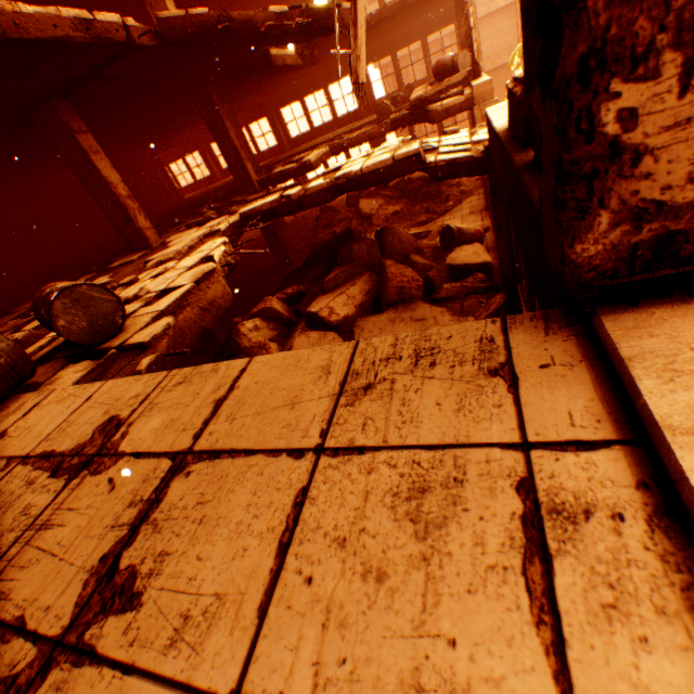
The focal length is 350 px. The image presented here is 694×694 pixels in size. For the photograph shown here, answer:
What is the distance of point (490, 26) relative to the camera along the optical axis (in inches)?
956

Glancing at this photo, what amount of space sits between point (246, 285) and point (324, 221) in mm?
3949

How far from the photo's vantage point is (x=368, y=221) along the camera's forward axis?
12062mm

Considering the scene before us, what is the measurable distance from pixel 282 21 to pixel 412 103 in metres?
4.62

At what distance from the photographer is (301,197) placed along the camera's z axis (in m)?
6.32

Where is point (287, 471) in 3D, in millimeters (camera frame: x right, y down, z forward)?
(-176, 369, 1031)

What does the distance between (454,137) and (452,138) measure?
0.09 m

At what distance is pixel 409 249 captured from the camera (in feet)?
27.0

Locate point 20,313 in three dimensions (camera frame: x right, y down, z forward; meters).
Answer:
(-5.98, -0.60, 6.34)

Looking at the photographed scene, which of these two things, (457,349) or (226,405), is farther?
(226,405)

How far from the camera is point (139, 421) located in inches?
62.6

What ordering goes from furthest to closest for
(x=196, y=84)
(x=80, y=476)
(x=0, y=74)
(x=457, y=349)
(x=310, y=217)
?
(x=310, y=217), (x=196, y=84), (x=0, y=74), (x=80, y=476), (x=457, y=349)

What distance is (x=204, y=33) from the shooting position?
577cm

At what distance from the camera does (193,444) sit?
130cm

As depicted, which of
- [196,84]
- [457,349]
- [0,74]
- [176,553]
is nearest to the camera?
[176,553]

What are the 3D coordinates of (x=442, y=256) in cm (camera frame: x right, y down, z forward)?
(223, -210, 805)

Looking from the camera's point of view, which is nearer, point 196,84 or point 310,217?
point 196,84

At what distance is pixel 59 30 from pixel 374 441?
6629 millimetres

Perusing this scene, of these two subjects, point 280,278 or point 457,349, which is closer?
point 457,349

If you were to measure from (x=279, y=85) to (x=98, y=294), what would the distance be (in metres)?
17.3

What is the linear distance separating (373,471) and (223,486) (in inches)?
19.2

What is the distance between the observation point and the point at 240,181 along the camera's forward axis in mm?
11258

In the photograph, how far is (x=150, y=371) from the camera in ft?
7.90
